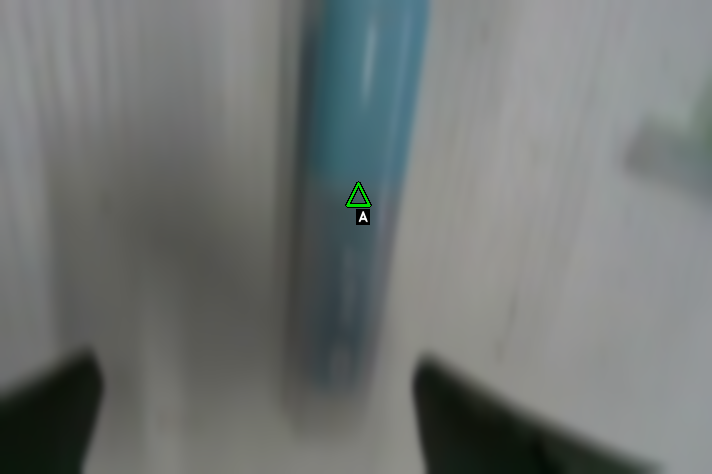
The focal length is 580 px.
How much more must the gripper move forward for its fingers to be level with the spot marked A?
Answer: 28 millimetres
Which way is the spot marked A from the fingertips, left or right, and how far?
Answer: 25 millimetres right
